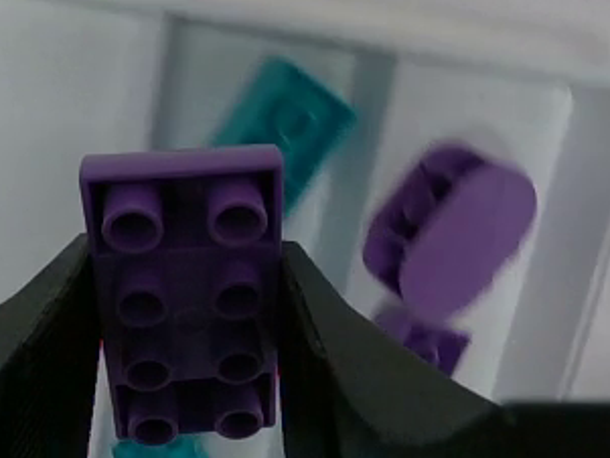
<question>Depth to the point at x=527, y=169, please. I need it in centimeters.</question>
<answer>32.9 centimeters</answer>
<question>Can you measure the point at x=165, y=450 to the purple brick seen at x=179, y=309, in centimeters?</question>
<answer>15.9 centimeters</answer>
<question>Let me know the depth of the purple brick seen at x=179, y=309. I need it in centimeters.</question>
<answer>13.6 centimeters</answer>
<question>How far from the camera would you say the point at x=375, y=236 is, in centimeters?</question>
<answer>30.1 centimeters</answer>
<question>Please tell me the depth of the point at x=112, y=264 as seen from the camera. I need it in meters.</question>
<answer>0.128 meters</answer>
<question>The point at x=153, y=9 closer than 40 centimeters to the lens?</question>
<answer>yes</answer>
